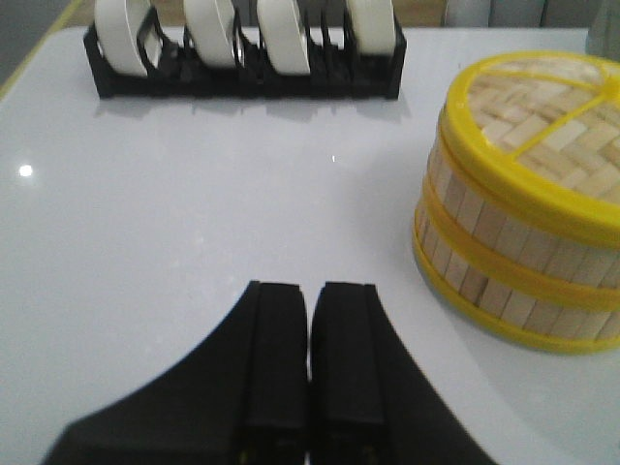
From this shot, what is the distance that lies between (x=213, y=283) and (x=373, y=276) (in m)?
0.14

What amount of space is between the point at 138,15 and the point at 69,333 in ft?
1.41

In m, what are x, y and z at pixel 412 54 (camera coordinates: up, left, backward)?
(0.250, -0.162, -0.763)

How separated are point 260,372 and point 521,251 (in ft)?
0.97

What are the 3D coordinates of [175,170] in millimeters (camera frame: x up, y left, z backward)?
(44, 150, -529)

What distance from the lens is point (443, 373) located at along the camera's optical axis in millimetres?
361

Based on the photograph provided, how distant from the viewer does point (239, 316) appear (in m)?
0.10

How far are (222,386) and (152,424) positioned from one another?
0.041 ft

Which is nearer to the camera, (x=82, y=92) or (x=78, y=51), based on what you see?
(x=82, y=92)

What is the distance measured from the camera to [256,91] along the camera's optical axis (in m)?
0.64

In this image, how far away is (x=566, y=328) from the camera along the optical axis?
0.36m

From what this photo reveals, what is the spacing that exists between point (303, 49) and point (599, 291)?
433 millimetres

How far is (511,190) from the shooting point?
1.029 ft

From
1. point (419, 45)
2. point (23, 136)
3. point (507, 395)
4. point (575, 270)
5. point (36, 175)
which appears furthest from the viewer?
point (419, 45)

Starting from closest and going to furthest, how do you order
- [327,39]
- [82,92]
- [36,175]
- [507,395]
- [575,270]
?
[575,270]
[507,395]
[36,175]
[82,92]
[327,39]

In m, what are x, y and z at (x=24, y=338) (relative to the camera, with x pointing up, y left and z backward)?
(-0.098, 0.220, -0.368)

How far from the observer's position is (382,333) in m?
0.10

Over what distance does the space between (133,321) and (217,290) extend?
7.0cm

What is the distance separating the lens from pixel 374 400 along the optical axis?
7.8 cm

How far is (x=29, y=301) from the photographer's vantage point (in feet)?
1.29

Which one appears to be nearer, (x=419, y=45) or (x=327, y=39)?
(x=327, y=39)

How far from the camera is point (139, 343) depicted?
368mm

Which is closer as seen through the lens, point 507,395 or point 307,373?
point 307,373
